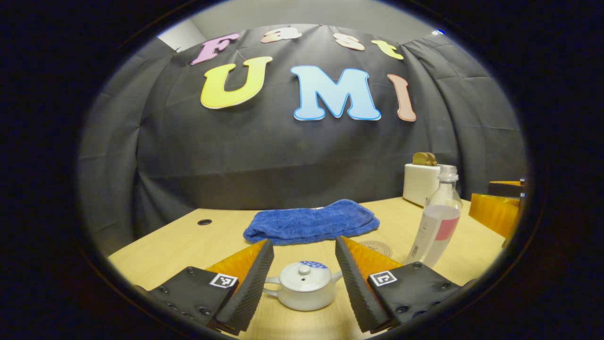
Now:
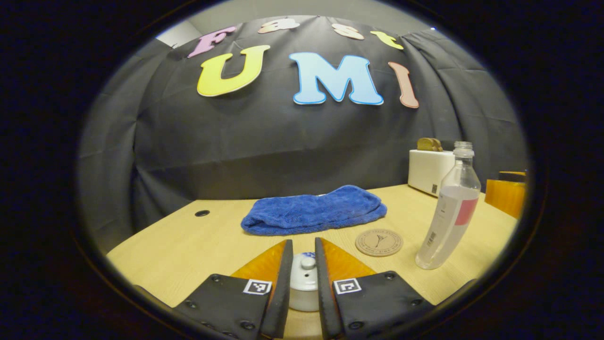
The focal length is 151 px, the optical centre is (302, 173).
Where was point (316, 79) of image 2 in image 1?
[316, 94]
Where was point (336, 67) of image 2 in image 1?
[336, 81]
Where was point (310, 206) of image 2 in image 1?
[307, 219]
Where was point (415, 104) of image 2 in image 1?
[412, 117]
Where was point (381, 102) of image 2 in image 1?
[379, 117]
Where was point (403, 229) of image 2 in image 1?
[393, 241]
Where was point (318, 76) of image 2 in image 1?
[318, 91]
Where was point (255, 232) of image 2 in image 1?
[257, 242]
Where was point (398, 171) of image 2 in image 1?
[394, 184]
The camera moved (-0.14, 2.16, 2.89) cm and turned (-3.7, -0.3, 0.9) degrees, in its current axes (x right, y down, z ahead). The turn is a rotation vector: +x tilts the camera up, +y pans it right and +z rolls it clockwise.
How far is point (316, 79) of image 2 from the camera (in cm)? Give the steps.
Match in image 1: (316, 94)
Lens distortion: too large to triangulate
Estimated depth ≈ 50.6 cm
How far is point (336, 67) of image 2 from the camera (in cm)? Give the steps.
Match in image 1: (336, 81)
Lens distortion: too large to triangulate
Estimated depth ≈ 49.6 cm
